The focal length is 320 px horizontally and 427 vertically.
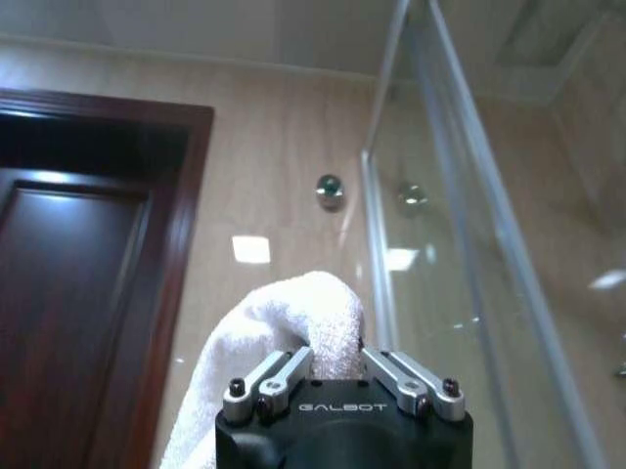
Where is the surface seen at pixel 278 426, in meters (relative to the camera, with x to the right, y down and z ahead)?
(-0.014, 0.051, 0.112)

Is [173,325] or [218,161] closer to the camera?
[173,325]

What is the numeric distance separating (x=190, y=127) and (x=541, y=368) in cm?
101.4

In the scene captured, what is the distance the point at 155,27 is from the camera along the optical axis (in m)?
1.120

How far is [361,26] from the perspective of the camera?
111.9 cm

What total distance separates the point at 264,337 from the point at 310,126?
0.965 m

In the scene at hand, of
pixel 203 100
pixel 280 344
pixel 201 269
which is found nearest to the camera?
pixel 280 344

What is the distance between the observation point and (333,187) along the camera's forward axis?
0.973m

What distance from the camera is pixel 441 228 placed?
568 millimetres

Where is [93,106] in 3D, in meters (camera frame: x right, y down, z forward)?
(-0.714, -0.307, 1.013)

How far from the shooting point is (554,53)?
96.3cm

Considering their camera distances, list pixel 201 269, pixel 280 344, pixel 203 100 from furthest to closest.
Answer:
pixel 203 100 > pixel 201 269 > pixel 280 344

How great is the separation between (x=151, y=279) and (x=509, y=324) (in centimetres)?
87.3

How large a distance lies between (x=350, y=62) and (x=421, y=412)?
121.8 cm

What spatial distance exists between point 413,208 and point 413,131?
12.7 cm

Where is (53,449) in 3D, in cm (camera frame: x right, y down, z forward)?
(-60.3, 37.2, 72.3)

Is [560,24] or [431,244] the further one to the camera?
[560,24]

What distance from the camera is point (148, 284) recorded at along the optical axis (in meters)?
0.893

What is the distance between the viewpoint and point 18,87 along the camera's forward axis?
3.329 ft

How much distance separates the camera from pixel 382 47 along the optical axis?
3.844ft

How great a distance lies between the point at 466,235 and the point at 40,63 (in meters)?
1.403

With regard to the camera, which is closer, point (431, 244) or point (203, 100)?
point (431, 244)

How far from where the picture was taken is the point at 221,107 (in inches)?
43.47
